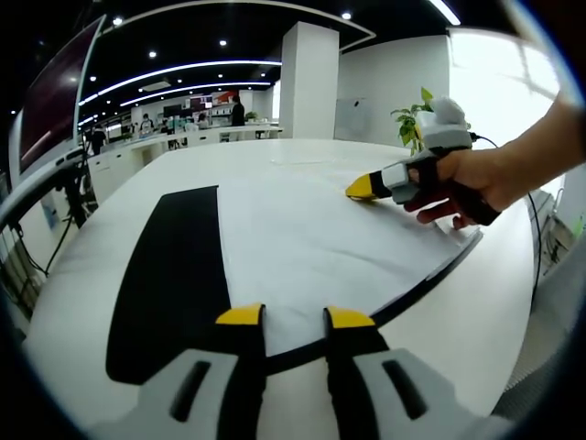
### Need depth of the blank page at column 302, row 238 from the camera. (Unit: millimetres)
Roughly 192 mm from the viewpoint.

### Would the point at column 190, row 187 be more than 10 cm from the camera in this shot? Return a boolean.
true

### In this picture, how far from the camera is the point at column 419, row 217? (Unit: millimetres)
212 mm.

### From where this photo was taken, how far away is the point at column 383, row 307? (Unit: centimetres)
It's roughly 12.2 cm from the lens.

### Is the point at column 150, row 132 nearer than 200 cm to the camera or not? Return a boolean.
false

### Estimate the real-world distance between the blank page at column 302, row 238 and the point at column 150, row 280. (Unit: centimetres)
About 15.4 cm.

